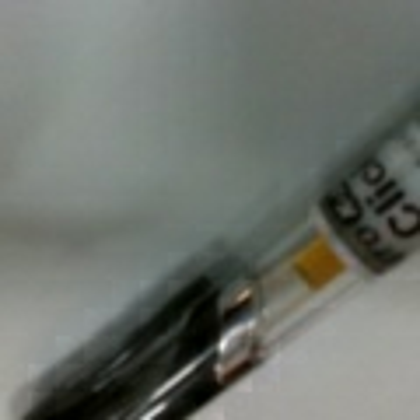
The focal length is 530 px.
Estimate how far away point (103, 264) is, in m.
0.08
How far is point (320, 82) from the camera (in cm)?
6.2
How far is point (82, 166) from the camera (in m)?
0.07
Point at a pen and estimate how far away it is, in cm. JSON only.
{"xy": [232, 313], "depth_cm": 6.8}
